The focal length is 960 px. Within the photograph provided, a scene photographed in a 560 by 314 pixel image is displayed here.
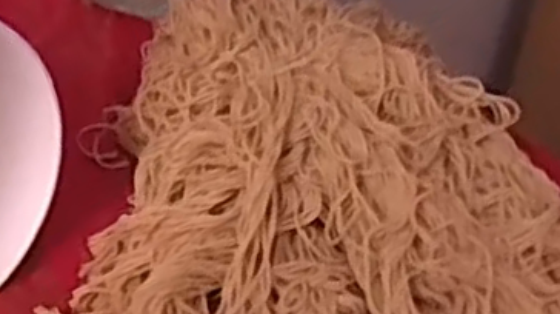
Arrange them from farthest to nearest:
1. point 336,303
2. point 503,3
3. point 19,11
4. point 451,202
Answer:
1. point 503,3
2. point 19,11
3. point 451,202
4. point 336,303

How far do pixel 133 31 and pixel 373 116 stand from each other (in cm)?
24.9

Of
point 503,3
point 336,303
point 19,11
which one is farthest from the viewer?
point 503,3

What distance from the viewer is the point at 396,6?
6.074 feet

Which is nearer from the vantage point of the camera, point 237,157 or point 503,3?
point 237,157

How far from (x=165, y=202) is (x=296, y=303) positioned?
0.09m

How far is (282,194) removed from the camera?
19.62 inches

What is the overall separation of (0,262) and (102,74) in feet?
0.72

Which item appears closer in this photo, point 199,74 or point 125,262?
point 125,262

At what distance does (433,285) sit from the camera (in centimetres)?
49.1

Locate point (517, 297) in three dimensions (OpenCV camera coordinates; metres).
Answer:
(0.120, 0.072, 0.493)

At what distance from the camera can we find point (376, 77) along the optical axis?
21.41 inches

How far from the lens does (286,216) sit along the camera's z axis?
1.636ft

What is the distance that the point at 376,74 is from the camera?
54.4 centimetres

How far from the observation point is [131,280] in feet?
1.59

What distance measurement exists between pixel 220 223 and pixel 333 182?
0.07 metres

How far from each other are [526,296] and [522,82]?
1.49 metres

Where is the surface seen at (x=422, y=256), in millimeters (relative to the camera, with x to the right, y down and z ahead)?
(71, 50, 486)

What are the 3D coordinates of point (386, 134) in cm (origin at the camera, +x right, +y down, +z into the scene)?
(5.7, -1.1, 52.1)

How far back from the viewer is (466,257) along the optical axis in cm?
49.4

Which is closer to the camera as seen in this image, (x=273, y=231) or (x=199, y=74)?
(x=273, y=231)

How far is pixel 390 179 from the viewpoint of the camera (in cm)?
50.5

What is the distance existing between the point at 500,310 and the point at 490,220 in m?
0.05
